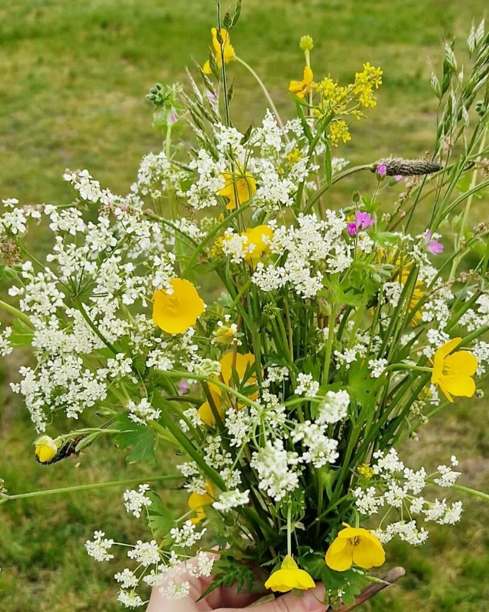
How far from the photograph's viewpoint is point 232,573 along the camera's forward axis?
1.26m

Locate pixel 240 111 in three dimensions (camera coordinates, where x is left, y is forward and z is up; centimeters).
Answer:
(3, 641, 157)

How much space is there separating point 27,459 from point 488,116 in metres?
2.81

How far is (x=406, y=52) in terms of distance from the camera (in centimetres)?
732

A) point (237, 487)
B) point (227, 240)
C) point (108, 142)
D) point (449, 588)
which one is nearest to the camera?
point (227, 240)

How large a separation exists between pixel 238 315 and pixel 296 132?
30cm

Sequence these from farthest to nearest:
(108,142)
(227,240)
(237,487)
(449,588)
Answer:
1. (108,142)
2. (449,588)
3. (237,487)
4. (227,240)

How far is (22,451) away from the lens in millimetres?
3446

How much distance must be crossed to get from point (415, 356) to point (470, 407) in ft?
7.89

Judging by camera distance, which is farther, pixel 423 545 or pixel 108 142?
pixel 108 142

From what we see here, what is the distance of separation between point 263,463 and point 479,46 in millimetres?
584

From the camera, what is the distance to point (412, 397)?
120cm

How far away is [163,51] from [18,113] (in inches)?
68.8

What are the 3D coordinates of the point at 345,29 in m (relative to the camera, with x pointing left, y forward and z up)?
(-1.02, 7.90, 2.79)

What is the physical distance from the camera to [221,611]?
130 centimetres

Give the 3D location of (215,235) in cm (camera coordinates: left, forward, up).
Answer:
(4, 106, 9)

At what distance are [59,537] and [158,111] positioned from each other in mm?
2242

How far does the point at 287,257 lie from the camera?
42.4 inches

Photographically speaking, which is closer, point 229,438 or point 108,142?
point 229,438

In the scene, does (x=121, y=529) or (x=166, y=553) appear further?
(x=121, y=529)

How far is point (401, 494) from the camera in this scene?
3.71ft

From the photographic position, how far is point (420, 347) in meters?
1.55

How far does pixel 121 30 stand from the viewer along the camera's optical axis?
8175 millimetres
